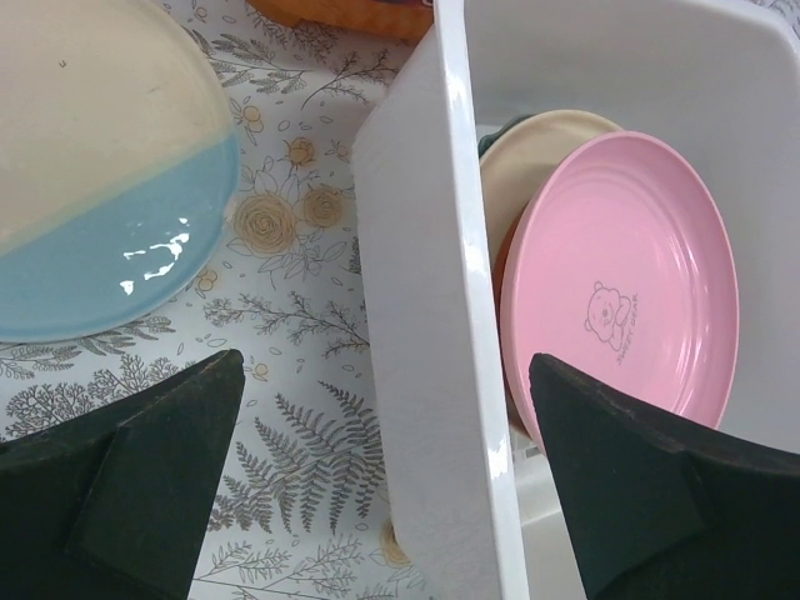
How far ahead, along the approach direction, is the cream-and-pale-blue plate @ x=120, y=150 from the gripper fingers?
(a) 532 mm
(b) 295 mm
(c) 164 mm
(c) 164 mm
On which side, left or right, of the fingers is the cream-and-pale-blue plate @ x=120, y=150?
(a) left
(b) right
(a) left
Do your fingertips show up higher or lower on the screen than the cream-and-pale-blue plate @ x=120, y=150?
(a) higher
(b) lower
(b) lower
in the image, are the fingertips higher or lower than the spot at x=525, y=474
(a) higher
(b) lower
(a) higher
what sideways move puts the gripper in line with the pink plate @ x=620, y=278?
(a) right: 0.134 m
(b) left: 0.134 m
(a) right: 0.134 m
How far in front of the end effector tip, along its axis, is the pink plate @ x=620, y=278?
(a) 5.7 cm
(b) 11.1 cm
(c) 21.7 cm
(b) 11.1 cm
